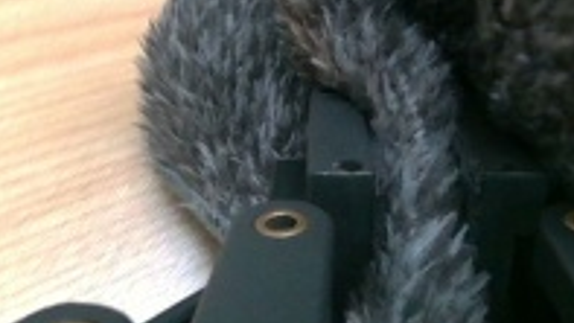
camera range to the spot at (103, 88): 0.158 m
the spot at (342, 210)/the spot at (42, 112) farther from lens: the spot at (42, 112)
shallower of the spot at (109, 234) and the spot at (39, 42): the spot at (109, 234)
est. distance the spot at (342, 210) to the spot at (42, 112): 0.097 m
the spot at (10, 205) distance to camera: 0.144 m
